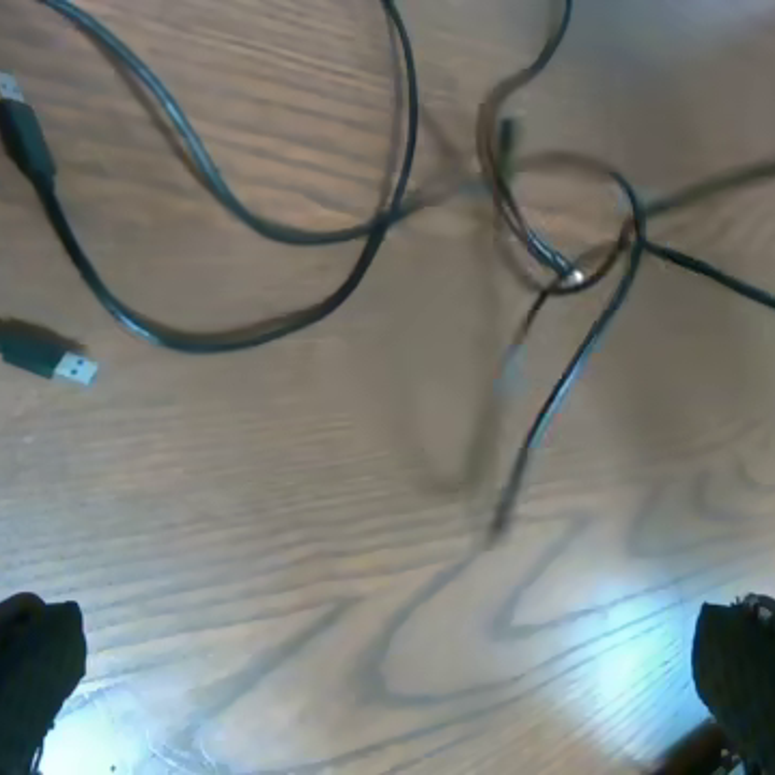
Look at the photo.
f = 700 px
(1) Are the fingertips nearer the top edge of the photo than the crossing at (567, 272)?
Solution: No.
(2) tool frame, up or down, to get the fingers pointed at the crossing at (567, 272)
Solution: Move the gripper down.
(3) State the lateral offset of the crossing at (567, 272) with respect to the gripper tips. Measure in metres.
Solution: Roughly 0.116 m right.
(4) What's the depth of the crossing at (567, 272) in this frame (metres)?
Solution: I'd estimate 0.472 m.
